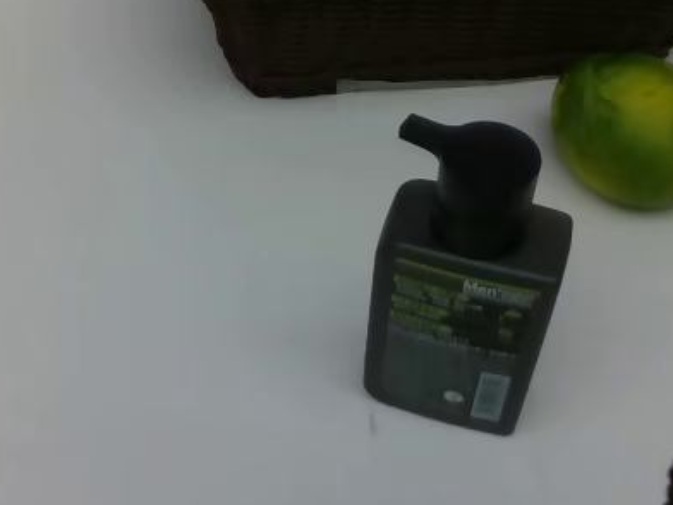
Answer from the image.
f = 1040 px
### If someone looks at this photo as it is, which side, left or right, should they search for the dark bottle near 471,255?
right

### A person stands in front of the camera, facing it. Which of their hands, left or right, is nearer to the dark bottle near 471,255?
left

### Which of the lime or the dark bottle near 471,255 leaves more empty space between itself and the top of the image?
the dark bottle

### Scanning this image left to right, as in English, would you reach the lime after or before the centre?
after

